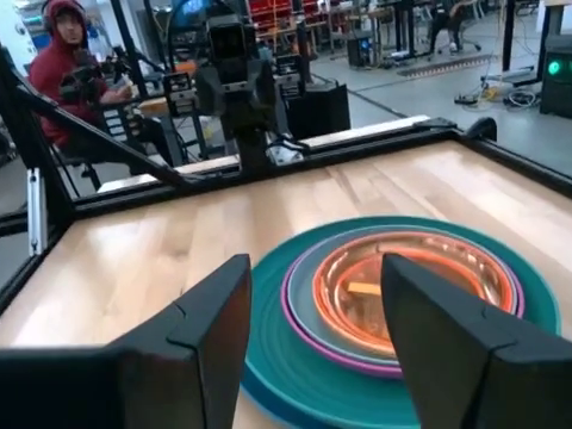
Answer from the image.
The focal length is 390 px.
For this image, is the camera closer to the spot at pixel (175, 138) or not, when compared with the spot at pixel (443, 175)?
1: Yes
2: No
2
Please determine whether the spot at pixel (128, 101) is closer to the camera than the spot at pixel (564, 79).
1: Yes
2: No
1
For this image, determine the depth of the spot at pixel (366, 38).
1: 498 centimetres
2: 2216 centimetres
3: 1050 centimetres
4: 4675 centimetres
1
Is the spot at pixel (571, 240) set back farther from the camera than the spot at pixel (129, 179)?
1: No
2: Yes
1
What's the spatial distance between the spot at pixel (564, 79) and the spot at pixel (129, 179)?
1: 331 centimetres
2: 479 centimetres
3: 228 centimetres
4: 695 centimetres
1
